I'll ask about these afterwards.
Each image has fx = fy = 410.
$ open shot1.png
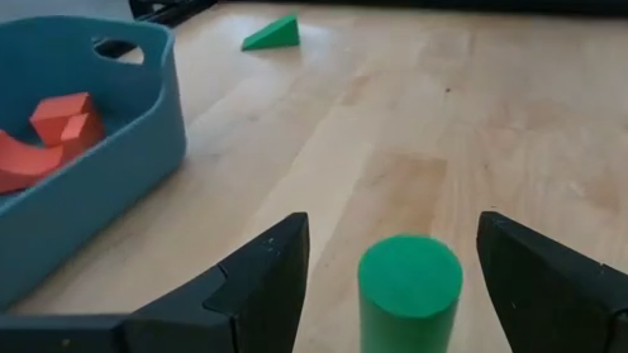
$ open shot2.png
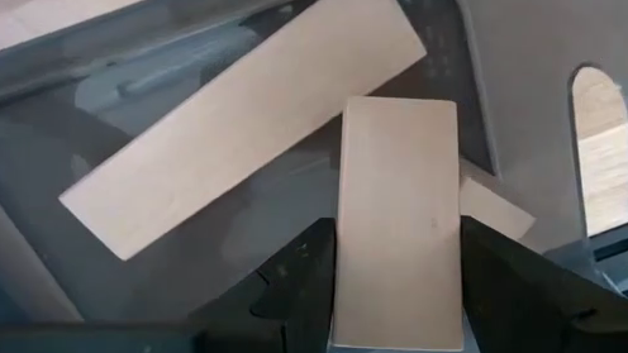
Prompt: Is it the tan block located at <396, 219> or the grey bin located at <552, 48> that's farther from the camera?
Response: the grey bin

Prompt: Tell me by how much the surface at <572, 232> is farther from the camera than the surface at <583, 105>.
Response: 2.2 cm

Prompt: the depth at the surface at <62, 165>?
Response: 16.0 cm

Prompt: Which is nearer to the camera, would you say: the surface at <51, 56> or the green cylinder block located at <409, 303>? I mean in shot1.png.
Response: the green cylinder block located at <409, 303>

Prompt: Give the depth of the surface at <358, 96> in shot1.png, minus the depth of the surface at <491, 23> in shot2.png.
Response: 18.5 cm

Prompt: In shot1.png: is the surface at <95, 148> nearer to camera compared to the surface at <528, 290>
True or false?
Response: false

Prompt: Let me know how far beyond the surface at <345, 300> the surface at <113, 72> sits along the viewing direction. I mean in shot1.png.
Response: 10.8 cm

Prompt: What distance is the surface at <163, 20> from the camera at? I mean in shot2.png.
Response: 13.7 cm

